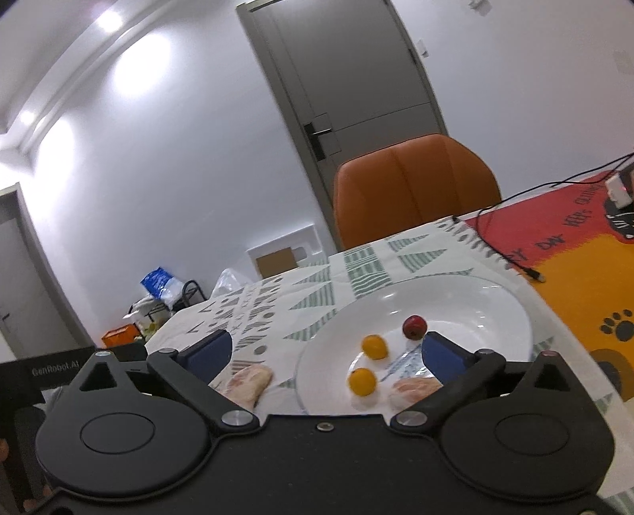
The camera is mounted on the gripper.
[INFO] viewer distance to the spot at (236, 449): 0.05 m
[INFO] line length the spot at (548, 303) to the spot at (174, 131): 1.99 m
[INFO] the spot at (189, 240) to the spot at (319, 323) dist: 1.73 m
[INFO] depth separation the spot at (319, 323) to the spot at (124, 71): 1.07 m
